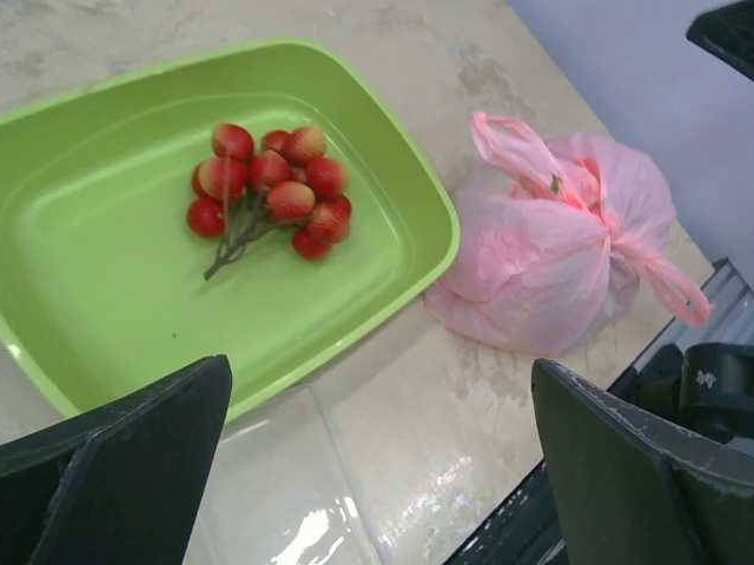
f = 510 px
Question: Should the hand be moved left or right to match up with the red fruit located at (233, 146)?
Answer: The red fruit located at (233, 146)? left.

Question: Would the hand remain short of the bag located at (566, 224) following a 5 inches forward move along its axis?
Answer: yes

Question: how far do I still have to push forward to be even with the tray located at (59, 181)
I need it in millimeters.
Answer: About 270 millimeters along the axis.

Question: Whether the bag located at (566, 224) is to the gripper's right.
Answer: yes

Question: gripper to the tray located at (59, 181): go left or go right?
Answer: Left, judging by the image.

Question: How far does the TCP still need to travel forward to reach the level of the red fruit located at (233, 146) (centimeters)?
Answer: Approximately 30.4 centimeters.

